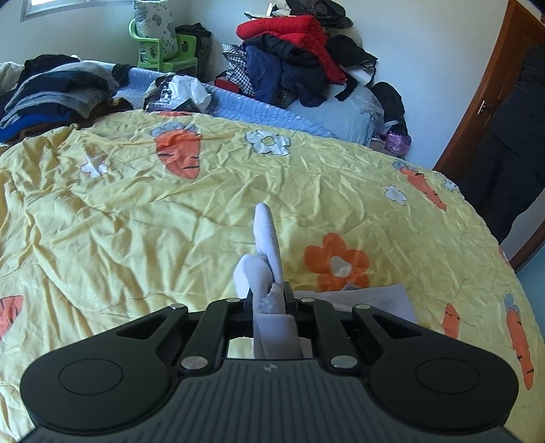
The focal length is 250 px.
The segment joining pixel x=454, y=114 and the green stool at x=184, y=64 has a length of 2.084m.
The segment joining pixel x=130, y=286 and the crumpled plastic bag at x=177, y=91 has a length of 0.536m.
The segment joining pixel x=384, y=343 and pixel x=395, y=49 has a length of 2.079m.
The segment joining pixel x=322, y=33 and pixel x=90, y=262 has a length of 1.504m.
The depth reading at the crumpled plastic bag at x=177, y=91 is 0.562m.
